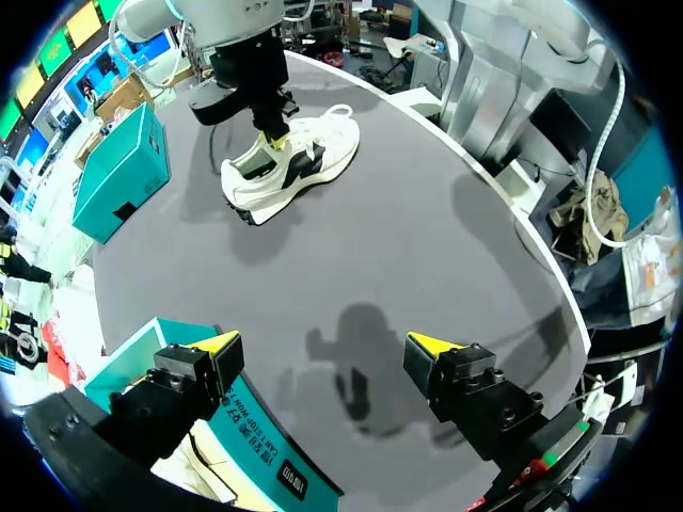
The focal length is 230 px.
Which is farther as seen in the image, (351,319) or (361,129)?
(361,129)

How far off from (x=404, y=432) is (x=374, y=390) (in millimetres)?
96

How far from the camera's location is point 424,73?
0.88 metres

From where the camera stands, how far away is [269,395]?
28.6cm

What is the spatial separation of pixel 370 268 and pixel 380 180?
175 mm

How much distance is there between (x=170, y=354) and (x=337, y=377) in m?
0.28

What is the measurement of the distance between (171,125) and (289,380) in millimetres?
864

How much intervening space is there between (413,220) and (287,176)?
8.91 inches

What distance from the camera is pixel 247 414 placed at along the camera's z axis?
0.751 feet

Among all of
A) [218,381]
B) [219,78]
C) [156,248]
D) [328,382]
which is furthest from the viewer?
[156,248]

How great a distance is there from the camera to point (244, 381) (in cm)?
29.2

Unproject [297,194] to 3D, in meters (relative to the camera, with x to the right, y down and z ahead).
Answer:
(-0.066, -0.109, 0.404)

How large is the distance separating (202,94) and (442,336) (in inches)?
18.18

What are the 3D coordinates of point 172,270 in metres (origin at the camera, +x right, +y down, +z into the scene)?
(-0.315, 0.032, 0.362)

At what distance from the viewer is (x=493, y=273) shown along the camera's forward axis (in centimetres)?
33.5

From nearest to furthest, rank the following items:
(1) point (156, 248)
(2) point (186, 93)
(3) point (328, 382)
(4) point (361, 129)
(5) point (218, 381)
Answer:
1. (5) point (218, 381)
2. (3) point (328, 382)
3. (1) point (156, 248)
4. (4) point (361, 129)
5. (2) point (186, 93)

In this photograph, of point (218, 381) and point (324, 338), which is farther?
point (324, 338)

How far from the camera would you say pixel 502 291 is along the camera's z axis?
0.32m

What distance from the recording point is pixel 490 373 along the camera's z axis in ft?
0.22

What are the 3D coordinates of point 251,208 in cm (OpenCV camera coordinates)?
(-13.5, -7.5, 35.3)

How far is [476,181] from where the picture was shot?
406 mm

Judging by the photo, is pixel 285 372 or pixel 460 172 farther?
pixel 460 172

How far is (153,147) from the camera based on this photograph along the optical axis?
39.2 cm
